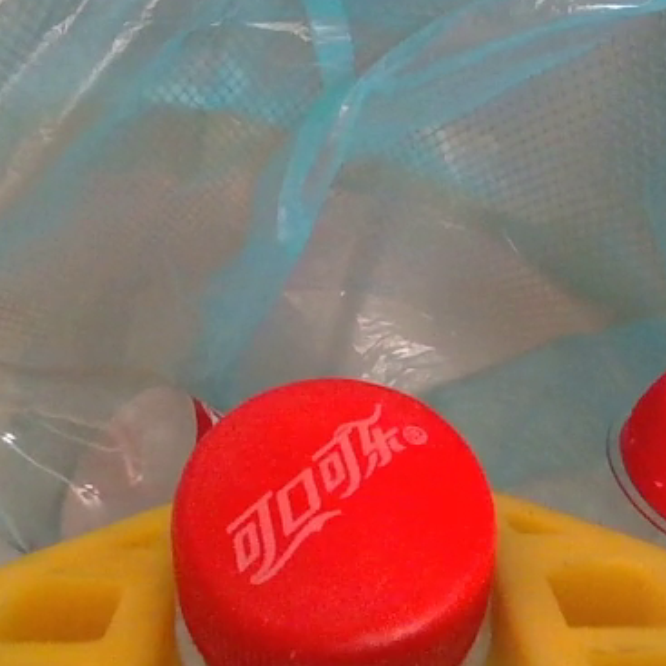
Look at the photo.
Estimate the sideways and vertical offset of the bin seen at (97, 100) from the gripper's line of sight. (Unit: mm)
Answer: 55 mm to the left, then 31 mm up.
Measure the gap from the fingertips to the red-capped bottle seen at (331, 527). (Unit: mm)
Answer: 33 mm.
remaining end effector advance to the bin seen at (97, 100) (mm)?
Answer: 108 mm.
